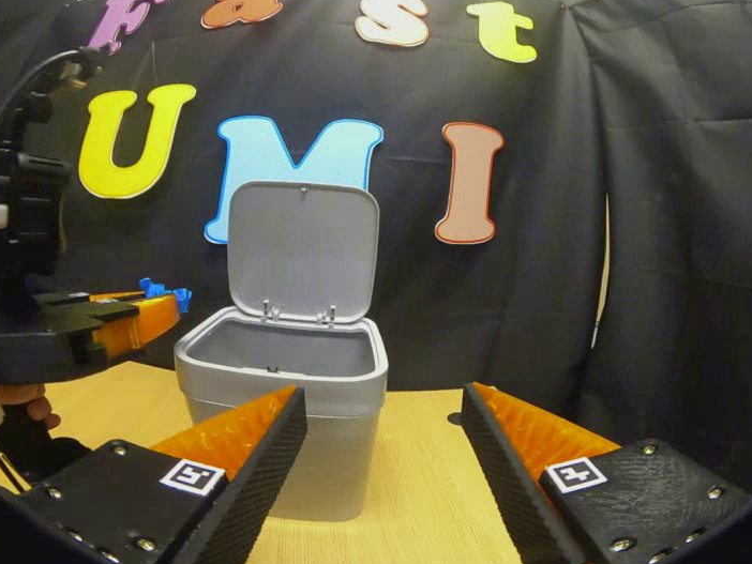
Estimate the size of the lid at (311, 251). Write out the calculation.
True span ~ 19.4 cm
Opposite edges: (227, 247), (375, 255)
Span in the image = sqrt((375 - 227)**2 + (255 - 247)**2) = 148 px
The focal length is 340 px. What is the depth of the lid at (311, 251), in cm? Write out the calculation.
Distance from the camera = focal length * true span / span in the image = 340 * 19.4 / 148 = 44.6 cm
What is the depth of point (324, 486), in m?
0.259
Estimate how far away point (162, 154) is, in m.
0.569
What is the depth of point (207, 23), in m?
0.573
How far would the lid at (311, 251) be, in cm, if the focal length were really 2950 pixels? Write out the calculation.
Distance from the camera = focal length * true span / span in the image = 2950 * 19.4 / 148 = 386.7 cm
